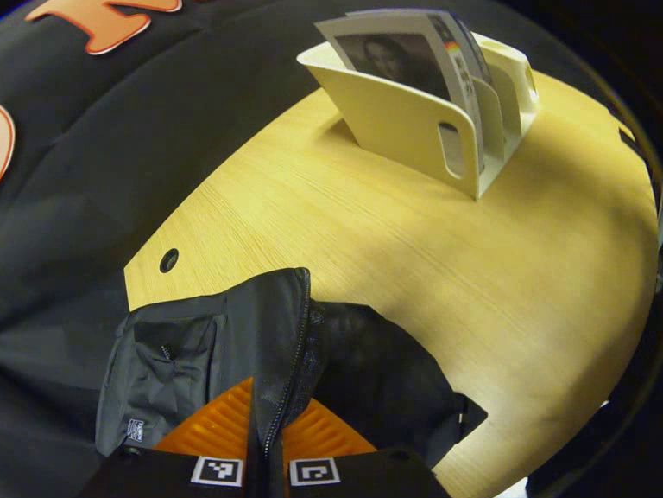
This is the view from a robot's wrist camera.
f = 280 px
Query: Work out how far the surface at (474, 365) is from the camera's viewpoint. (Unit: millimeters) Tell me briefly.
Result: Around 230 millimetres.
Query: From the camera, how far is the surface at (36, 316), in millimeters? Tell me briefly.
Result: That's 432 millimetres.
Query: Give the depth of the surface at (380, 118) relative to the camera. (Unit: millimeters) Tell me briefly.
Result: The surface at (380, 118) sits about 346 millimetres away.
Query: How far is the surface at (118, 111) from me, looking through this camera, in millimeters? Tell me briefly.
Result: Around 380 millimetres.
Query: Compare the depth of the surface at (360, 225) and the surface at (345, 180). Which is farther? Tell me briefly.
Result: The surface at (345, 180), by depth.
Query: Find the depth of the surface at (250, 265). (Unit: millimeters) Tell me briefly.
Result: Somewhere near 421 millimetres.
